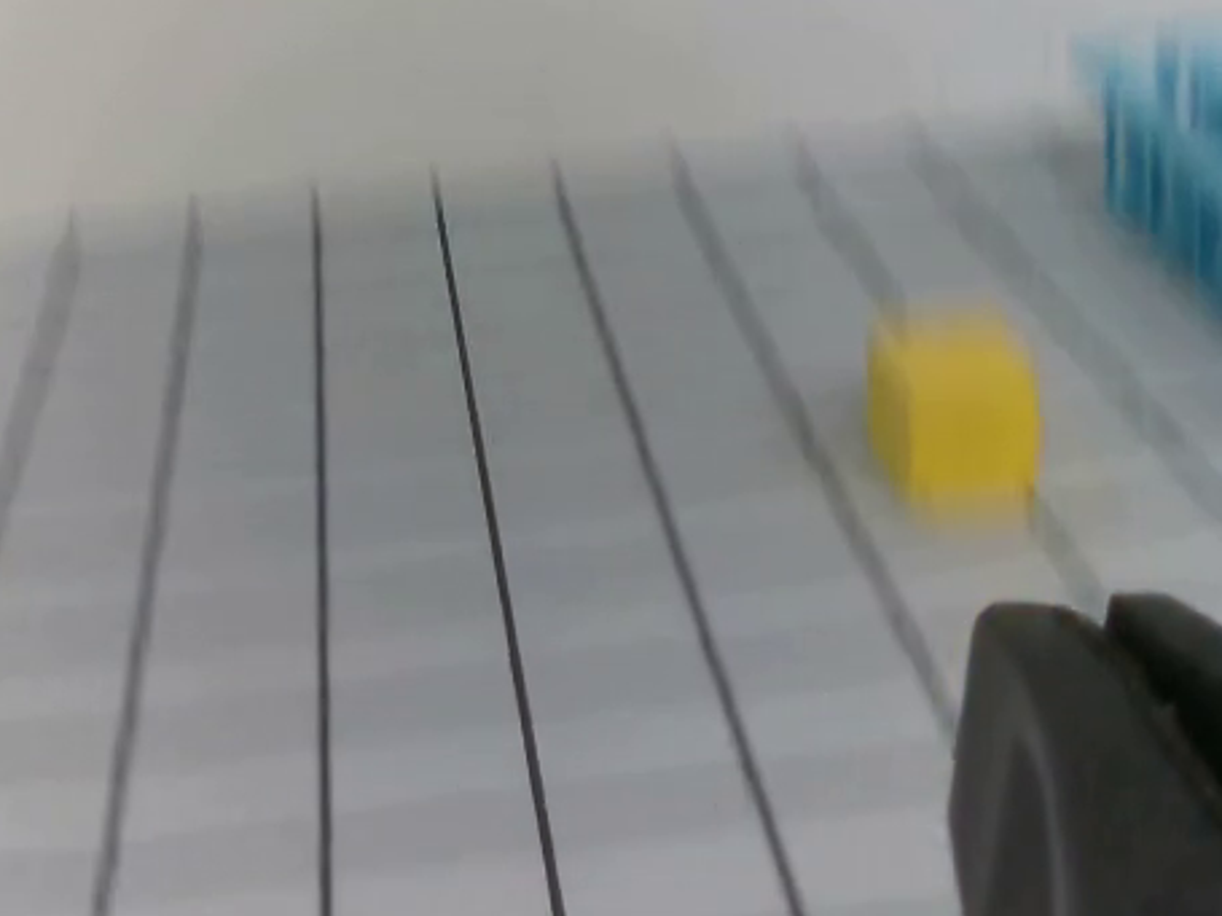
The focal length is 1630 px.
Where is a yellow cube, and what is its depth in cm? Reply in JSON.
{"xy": [952, 382], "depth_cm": 44.4}
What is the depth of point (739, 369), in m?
0.534
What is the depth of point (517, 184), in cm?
68.0
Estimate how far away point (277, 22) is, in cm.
64.4
